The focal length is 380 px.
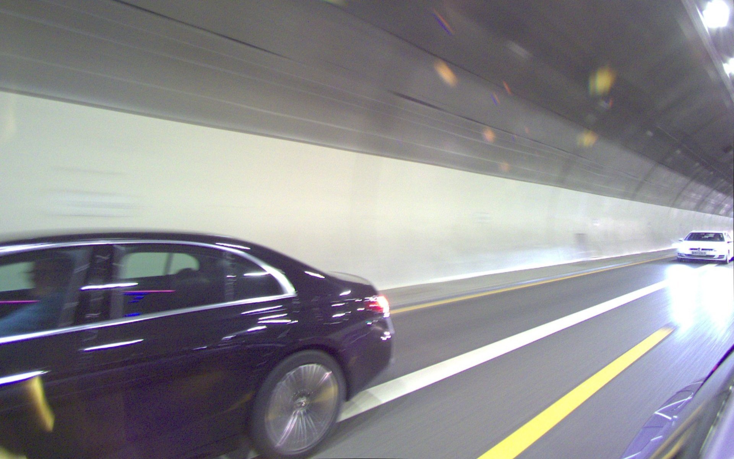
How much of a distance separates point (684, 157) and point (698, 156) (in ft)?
7.81

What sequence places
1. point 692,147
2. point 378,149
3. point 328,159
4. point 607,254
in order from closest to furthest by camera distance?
point 328,159
point 378,149
point 607,254
point 692,147

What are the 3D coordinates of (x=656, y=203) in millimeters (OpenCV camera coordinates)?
(19011, -1329, 24463)

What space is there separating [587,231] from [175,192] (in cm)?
1750

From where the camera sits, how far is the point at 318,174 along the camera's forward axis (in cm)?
774

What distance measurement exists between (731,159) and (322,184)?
3440cm

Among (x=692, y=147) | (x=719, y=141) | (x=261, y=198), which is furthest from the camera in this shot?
(x=719, y=141)

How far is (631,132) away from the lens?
15715mm

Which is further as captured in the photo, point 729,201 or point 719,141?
point 729,201

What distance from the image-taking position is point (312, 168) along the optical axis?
7.62 m

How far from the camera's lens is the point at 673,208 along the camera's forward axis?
2790cm

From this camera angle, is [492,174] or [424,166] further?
[492,174]

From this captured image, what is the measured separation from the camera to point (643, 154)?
18.3m

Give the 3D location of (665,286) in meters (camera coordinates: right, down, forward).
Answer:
(7.89, 1.54, 9.87)

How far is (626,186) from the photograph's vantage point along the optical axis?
1973 centimetres

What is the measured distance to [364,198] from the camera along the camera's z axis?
863cm

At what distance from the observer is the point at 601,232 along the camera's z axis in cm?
1853

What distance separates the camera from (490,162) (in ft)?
37.6

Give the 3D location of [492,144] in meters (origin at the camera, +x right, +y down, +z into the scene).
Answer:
(3.78, -2.25, 11.03)

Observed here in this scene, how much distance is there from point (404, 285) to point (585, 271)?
7.65 m

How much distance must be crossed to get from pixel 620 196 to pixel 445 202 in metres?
14.5

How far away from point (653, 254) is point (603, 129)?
9.97 m

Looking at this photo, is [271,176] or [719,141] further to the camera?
[719,141]
